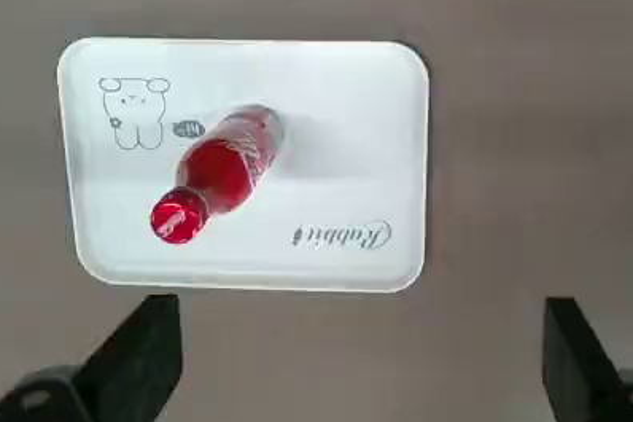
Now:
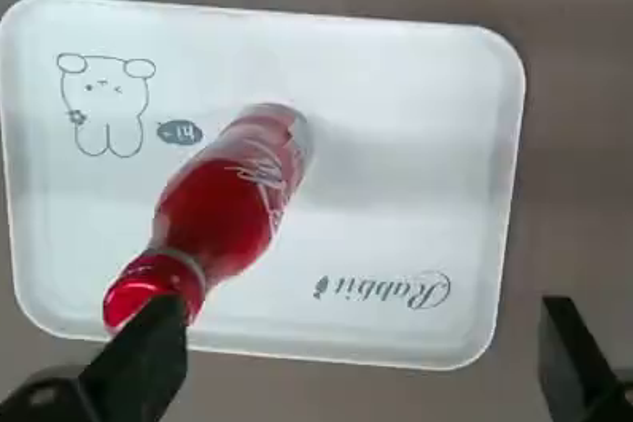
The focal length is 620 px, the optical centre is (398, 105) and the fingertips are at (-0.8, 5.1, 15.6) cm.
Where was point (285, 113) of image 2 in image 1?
[261, 111]
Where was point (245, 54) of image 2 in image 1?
[231, 71]
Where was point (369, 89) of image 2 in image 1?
[320, 90]
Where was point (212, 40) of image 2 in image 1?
[208, 62]
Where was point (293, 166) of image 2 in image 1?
[266, 143]
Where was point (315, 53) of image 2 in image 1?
[280, 67]
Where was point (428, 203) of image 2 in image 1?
[368, 169]
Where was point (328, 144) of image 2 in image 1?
[294, 131]
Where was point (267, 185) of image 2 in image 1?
[247, 154]
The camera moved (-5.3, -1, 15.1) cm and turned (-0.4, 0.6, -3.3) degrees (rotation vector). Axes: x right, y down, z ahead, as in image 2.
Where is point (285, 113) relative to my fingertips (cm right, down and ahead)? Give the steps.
In image 1: (261, 111)
Lens distortion: small
Corrected for the turn = (261, 111) rotated by (0.4, -0.6, 3.3) degrees = (254, 99)
Disparity in x = 254 − 285 = -31 px
Pixels from centre = 254 − 398 = -144 px
Depth = (focal length × move right − pixels from centre × move ahead) ÷ disparity = (620 × (-5.3) − (-144) × 15.1) ÷ (-31) = (-3286 − (-2174.4)) ÷ (-31) = -1111.6 ÷ (-31) = 35.9 cm
Right of the camera = (x − centre x) × depth ÷ focal length = (285 − 398) × 35.9 ÷ 620 = -6.5 cm
Down from the camera = (y − centre y) × depth ÷ focal length = (113 − 105) × 35.9 ÷ 620 = 0.5 cm
From the fingertips = (right, down, depth) − fingertips = (-6.5, 0.5, 35.9) − (-0.8, 5.1, 15.6) = (-5.7, -4.6, 20.3) cm
Between the fingers? no
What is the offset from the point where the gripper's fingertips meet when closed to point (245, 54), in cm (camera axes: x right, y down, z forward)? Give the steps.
In image 1: (231, 71)
Lens distortion: small, but there's too little parallax to triangulate reliably
Depth ≈ 36.2 cm
Right of the camera = (x − centre x) × depth ÷ focal length = (245 − 398) × 36.2 ÷ 620 = -8.9 cm
Down from the camera = (y − centre y) × depth ÷ focal length = (54 − 105) × 36.2 ÷ 620 = -3.0 cm
From the fingertips = (right, down, depth) − fingertips = (-8.9, -3.0, 36.2) − (-0.8, 5.1, 15.6) = (-8.1, -8.1, 20.6) cm
Between the fingers? no
